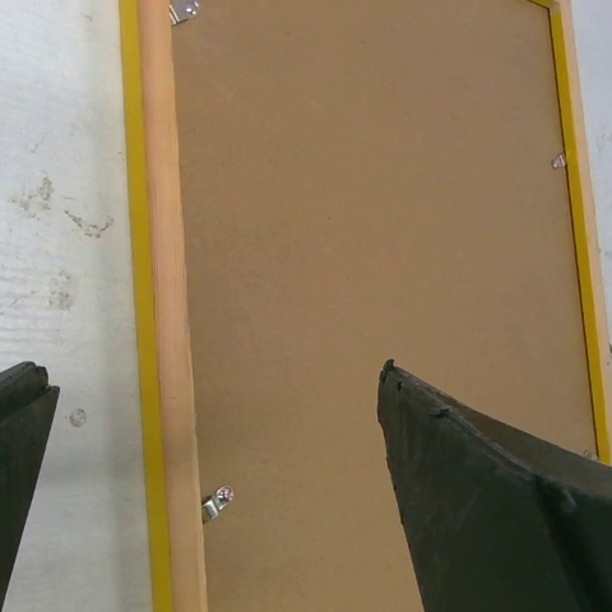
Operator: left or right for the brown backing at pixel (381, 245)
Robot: right
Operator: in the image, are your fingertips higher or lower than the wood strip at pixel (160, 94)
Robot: lower
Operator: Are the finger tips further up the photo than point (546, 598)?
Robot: yes
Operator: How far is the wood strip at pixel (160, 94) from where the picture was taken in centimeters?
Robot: 22.5
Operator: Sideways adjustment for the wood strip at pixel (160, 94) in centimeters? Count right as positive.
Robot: -2.5
